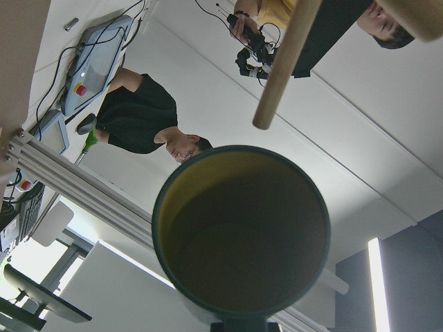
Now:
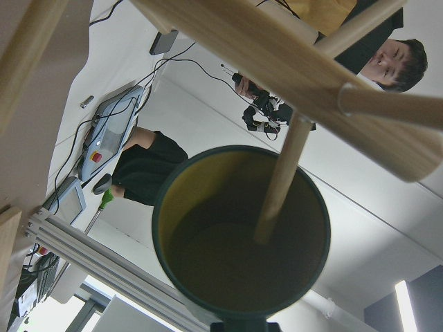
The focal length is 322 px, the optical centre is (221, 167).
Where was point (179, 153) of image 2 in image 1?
[167, 98]
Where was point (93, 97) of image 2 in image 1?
[77, 19]
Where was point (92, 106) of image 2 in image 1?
[76, 31]
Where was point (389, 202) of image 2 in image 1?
[371, 163]
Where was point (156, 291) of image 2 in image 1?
[142, 221]
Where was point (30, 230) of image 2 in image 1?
[11, 153]
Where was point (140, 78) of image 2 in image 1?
[128, 6]
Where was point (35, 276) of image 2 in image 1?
[17, 210]
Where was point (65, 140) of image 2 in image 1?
[47, 67]
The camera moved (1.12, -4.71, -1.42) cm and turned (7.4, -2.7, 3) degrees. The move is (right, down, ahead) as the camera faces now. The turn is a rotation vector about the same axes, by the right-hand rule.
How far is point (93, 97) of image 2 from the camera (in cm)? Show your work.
In image 1: (77, 19)
Lens distortion: small
Corrected for the turn = (77, 19) rotated by (-7.4, 2.7, -3) degrees = (95, 76)
Shift in y = 76 - 97 = -21 px
Pixels from centre = 76 - 167 = -91 px
Depth = (focal length * move down - pixels from centre * move ahead) / shift = (322 * (-4.71) - (-91) * (-1.42)) / (-21) = (-1516.62 - 129.22) / (-21) = -1645.84 / (-21) = 78.4 cm
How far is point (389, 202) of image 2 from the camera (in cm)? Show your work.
In image 1: (371, 163)
Lens distortion: small
Corrected for the turn = (371, 163) rotated by (-7.4, 2.7, -3) degrees = (391, 197)
Shift in y = 197 - 202 = -5 px, too small to triangulate
Depth by eye ~ 255.1 cm
